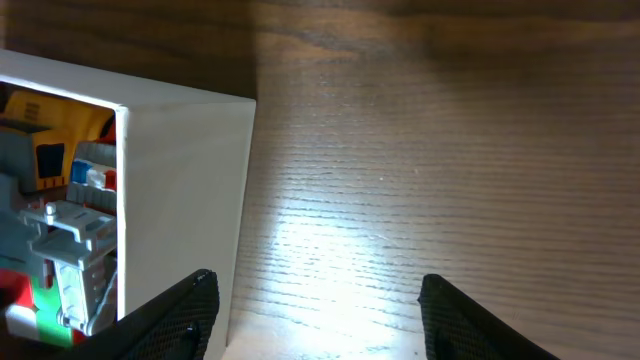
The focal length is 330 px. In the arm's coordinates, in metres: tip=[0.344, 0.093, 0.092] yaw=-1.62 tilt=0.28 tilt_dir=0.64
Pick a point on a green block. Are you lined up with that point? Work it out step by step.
Green block: pixel (56, 335)
Going straight down, the gripper lands at: (349, 200)
Gap right in the picture ≈ -0.168 m
Gap up in the picture ≈ -0.079 m
Picture right, in the arm's axes = (cos(yaw), sin(yaw)) = (cos(-1.62), sin(-1.62)) = (-0.049, -0.999)
Picture up, in the arm's axes = (-sin(yaw), cos(yaw)) = (0.999, -0.049)
Move = gap right · picture right + gap up · picture up = -0.168 · (-0.049, -0.999) + (-0.079) · (0.999, -0.049) = (-0.071, 0.172) m
Target = tip + move = (0.344, 0.093) + (-0.071, 0.172) = (0.273, 0.265) m
Distance to move = √((-0.071)² + 0.172²) = 0.186 m
Lined up (within 0.02 m)? 0.186 ≥ 0.02, so no
